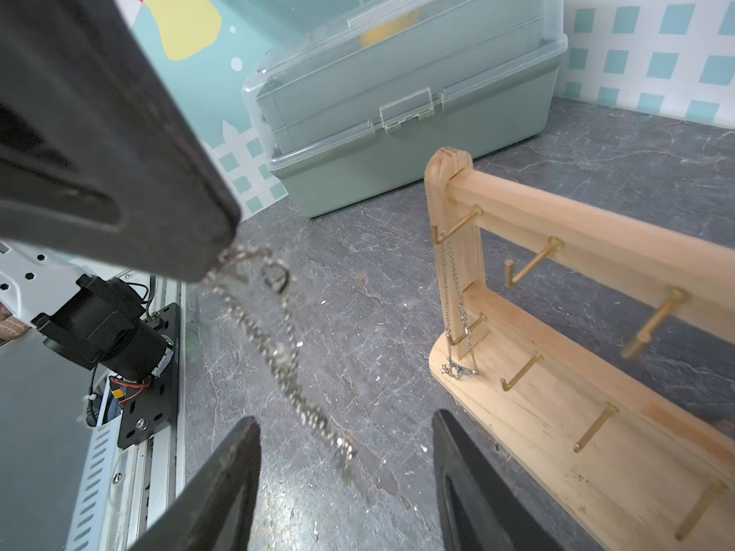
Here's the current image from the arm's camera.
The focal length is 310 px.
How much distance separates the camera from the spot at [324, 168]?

Roughly 45.1 cm.

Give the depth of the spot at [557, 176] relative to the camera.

Roughly 42.6 cm.

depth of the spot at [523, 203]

Roughly 14.8 cm.

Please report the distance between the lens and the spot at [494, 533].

Roughly 6.8 cm.

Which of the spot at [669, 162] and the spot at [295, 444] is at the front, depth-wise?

The spot at [295, 444].

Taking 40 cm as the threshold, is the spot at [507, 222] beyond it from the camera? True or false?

False.

